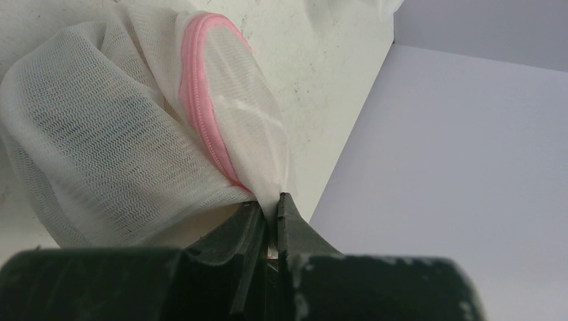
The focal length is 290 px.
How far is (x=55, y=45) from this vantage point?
130mm

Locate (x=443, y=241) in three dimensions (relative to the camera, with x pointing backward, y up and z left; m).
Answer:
(-0.668, -0.179, -0.375)

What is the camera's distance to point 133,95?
0.117m

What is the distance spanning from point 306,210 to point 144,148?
1.992ft

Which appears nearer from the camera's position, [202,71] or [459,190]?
[202,71]

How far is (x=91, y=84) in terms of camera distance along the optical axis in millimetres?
118

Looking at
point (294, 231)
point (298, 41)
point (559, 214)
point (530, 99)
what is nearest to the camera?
point (294, 231)

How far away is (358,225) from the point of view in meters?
0.746

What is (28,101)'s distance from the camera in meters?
0.118

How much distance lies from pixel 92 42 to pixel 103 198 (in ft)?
0.232

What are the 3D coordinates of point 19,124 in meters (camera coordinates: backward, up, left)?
(-0.117, 0.016, 0.108)

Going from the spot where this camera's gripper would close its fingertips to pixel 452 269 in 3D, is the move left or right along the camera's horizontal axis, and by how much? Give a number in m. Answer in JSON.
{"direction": "right", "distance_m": 0.024}

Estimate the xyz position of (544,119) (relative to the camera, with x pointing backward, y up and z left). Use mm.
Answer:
(-670, 105, -615)

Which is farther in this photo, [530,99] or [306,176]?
[530,99]

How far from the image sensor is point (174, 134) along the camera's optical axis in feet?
0.383

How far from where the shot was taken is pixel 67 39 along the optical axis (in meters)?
0.129

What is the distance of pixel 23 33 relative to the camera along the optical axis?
0.169 m

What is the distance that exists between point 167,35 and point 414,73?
82.9 centimetres

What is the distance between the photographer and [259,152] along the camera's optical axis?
13.0 cm

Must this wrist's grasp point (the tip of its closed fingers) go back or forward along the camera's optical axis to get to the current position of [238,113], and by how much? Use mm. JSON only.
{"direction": "back", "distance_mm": 20}

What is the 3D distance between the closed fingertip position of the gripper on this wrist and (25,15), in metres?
0.179

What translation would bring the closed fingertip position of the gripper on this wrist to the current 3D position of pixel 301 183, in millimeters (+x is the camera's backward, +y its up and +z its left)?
(-464, -24, -46)

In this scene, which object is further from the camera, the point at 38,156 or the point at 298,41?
the point at 298,41

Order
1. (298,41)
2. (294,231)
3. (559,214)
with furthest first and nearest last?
(559,214) > (298,41) > (294,231)

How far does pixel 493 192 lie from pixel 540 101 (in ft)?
0.827

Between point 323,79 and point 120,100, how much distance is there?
0.451 metres

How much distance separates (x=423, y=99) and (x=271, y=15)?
59.1 cm
